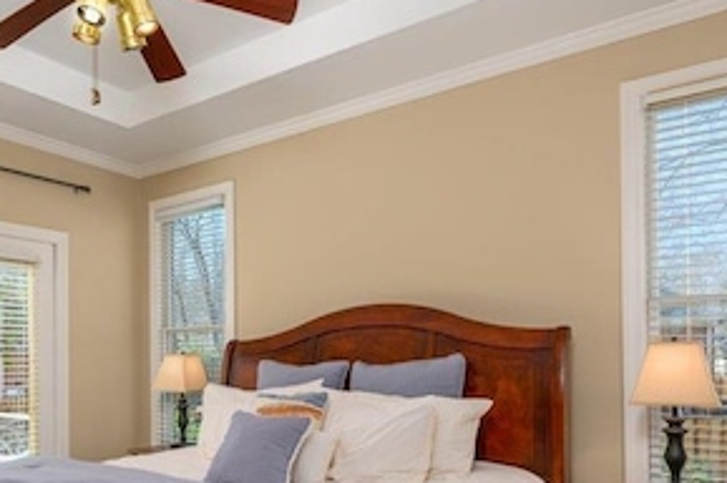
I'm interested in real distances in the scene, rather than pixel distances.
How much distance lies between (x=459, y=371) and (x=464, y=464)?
1.74ft

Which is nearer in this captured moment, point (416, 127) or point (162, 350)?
point (416, 127)

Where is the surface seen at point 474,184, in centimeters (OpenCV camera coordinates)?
(55, -26, 375)

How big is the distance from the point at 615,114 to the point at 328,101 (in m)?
1.58

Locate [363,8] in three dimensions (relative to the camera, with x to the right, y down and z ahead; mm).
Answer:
(-36, -1114, 3613)

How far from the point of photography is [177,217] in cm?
498

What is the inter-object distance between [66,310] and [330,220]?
6.48 feet

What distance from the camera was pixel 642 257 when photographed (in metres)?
3.25

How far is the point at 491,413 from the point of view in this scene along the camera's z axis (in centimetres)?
323

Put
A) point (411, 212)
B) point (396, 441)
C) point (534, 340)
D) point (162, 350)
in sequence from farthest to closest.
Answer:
point (162, 350), point (411, 212), point (534, 340), point (396, 441)

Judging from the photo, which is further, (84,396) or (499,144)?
(84,396)

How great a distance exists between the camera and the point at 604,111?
11.4 feet

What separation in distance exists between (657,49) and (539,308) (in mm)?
1247

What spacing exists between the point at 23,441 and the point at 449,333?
9.33 feet

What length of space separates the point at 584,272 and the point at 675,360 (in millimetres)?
715

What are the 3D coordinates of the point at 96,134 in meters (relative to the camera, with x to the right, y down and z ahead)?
(-1.82, -0.71, 4.50)

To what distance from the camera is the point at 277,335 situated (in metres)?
4.03

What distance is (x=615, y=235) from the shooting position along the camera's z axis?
3.33 metres

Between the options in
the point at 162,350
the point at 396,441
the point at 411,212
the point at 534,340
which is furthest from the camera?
the point at 162,350

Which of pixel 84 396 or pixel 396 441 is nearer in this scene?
pixel 396 441

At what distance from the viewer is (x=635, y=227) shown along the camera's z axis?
3.29 meters

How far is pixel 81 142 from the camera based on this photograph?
462cm

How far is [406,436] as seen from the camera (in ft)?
8.90
